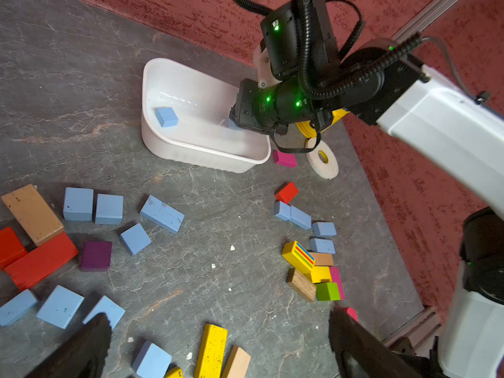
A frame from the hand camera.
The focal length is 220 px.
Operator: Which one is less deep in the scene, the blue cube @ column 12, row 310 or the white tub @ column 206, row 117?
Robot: Looks like the blue cube.
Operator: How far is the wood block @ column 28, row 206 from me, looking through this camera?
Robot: The wood block @ column 28, row 206 sits about 24.1 cm away.
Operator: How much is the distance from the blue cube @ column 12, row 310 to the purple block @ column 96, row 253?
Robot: I'd say 8.1 cm.
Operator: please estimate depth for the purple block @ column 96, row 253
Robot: I'd say 25.7 cm.
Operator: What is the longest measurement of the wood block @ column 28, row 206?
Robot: Roughly 6.2 cm at its longest.
